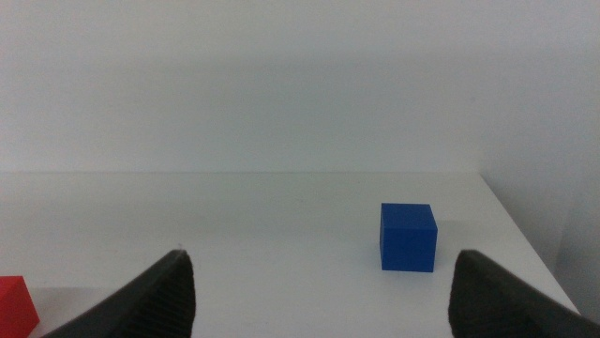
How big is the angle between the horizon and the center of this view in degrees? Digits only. 23
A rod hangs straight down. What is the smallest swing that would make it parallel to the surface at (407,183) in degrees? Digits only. 90
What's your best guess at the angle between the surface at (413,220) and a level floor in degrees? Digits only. 1
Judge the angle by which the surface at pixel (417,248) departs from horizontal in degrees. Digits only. 89
